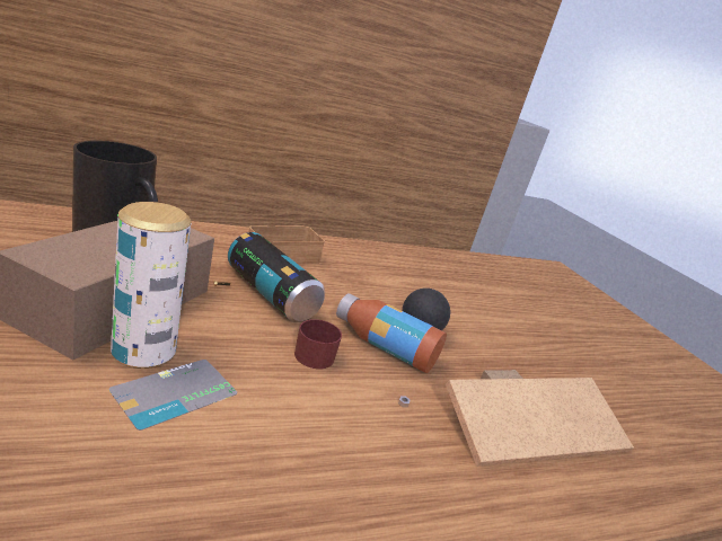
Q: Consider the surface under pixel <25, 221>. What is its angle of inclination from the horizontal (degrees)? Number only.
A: 0
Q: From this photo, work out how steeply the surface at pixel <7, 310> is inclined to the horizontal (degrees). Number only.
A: 90
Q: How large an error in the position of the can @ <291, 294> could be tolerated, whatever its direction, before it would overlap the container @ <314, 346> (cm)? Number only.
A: 3
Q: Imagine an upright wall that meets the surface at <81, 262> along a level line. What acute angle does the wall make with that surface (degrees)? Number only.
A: 90
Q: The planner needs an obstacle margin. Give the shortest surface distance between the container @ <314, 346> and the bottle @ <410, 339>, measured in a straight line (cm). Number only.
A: 3
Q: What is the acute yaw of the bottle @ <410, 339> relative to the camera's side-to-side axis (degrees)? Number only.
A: 30
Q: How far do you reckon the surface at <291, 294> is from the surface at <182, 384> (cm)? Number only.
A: 15
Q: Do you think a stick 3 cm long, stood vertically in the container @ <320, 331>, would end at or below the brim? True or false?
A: false
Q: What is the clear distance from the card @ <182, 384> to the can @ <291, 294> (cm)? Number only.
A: 10
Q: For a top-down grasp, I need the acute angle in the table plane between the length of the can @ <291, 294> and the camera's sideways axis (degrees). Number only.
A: 48
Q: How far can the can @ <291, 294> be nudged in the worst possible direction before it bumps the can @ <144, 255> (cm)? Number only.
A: 12
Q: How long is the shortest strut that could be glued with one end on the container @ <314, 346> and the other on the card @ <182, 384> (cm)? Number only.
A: 8
